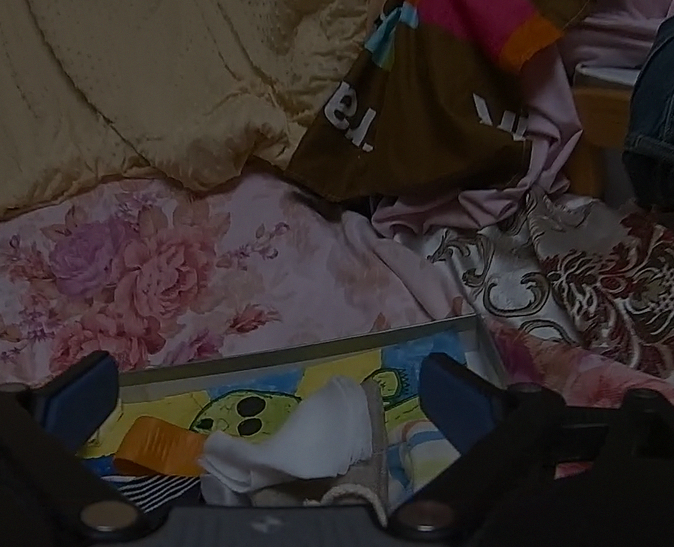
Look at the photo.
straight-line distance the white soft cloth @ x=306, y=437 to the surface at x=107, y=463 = 0.225 m
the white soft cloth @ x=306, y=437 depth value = 0.283 m
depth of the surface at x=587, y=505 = 0.058 m
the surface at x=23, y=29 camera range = 0.815 m
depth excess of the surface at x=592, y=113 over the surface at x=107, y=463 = 0.077 m
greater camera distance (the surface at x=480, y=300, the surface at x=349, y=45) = The surface at x=349, y=45
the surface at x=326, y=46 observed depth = 0.716 m
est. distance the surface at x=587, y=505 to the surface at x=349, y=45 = 0.731 m
